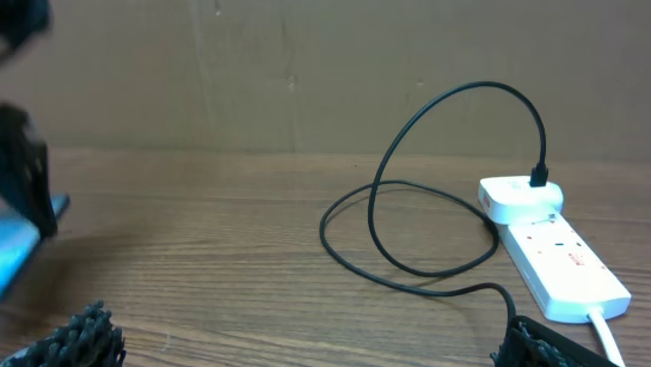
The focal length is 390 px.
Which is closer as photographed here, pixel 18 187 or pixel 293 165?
pixel 18 187

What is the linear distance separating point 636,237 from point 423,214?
0.691 feet

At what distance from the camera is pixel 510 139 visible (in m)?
0.57

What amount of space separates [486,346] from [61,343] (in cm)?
29.1

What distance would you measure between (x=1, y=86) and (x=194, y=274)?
2.091 ft

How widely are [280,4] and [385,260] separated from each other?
38.6 cm

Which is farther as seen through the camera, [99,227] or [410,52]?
[410,52]

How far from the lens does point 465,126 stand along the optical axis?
1.890 ft

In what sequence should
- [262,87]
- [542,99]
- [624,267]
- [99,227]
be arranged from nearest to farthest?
[624,267], [99,227], [542,99], [262,87]

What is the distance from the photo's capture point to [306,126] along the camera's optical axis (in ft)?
2.04

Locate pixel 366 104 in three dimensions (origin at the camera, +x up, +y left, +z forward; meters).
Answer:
(0.118, -0.061, 0.589)

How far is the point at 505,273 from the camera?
359 millimetres

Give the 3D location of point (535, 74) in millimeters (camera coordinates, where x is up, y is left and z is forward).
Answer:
(146, -283, 529)

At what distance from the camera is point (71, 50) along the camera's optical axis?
0.64 m

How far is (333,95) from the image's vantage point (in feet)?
1.94

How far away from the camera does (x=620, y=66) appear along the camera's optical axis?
0.51 metres

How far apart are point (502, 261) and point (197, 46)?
0.52 m

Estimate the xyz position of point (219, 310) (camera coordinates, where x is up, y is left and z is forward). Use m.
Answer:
(-0.111, 0.093, 0.334)

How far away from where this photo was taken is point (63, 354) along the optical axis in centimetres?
7.1

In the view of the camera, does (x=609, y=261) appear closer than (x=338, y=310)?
No

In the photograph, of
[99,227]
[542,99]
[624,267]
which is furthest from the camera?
[542,99]

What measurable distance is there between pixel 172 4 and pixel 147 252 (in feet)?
1.24

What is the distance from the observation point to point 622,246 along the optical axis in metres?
0.38
